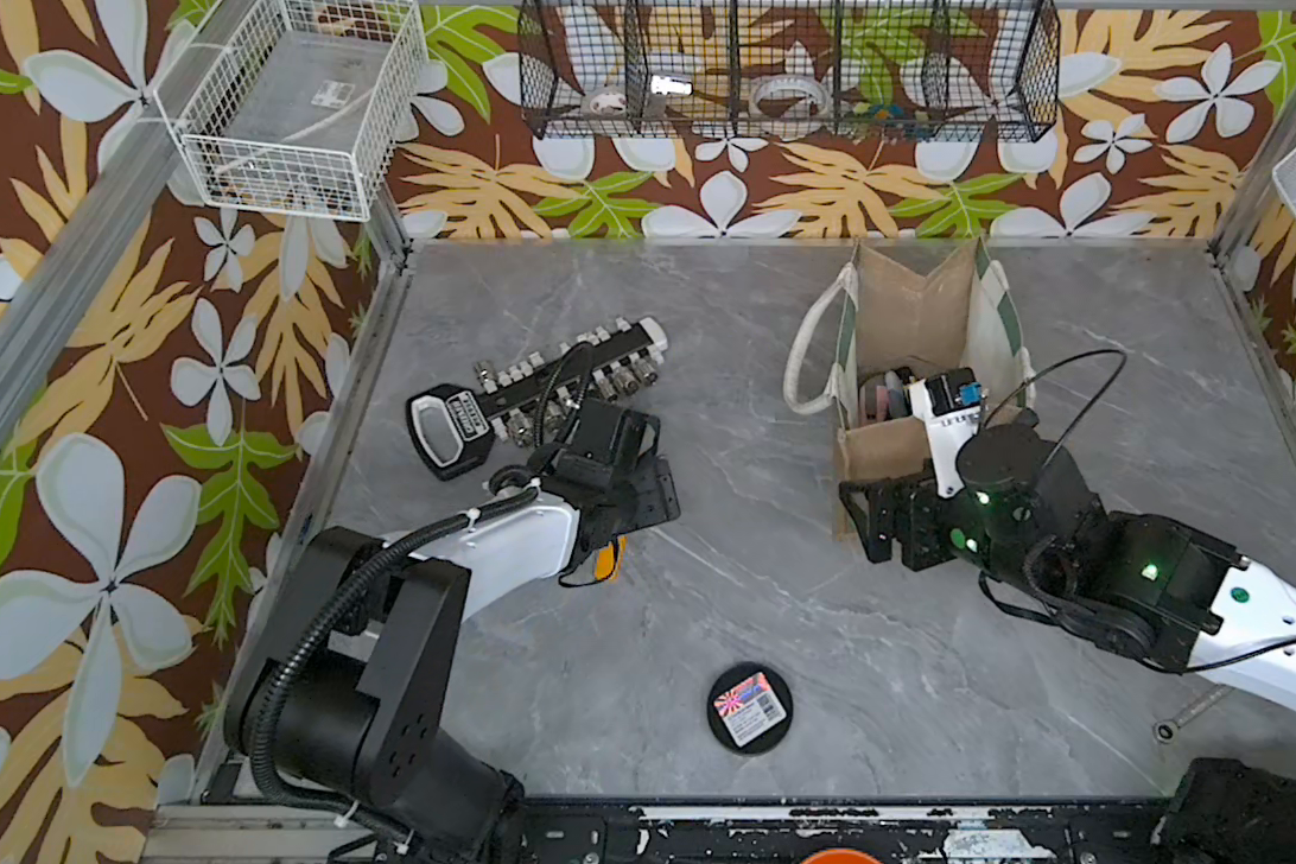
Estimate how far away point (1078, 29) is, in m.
1.007
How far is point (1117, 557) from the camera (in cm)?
54.1
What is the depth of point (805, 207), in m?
1.217
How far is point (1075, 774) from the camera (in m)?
0.809
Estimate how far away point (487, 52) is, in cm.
102.4
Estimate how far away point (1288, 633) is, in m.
0.482
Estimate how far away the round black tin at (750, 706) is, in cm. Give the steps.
Edges: (706, 706), (793, 706)
True size ≈ 8.2 cm
Size in pixels = 793 − 706 = 87 px
Focal length ≈ 870 px
Distance from the camera = focal length × true size / size in pixels = 870 × 8.2 / 87 = 82.0 cm
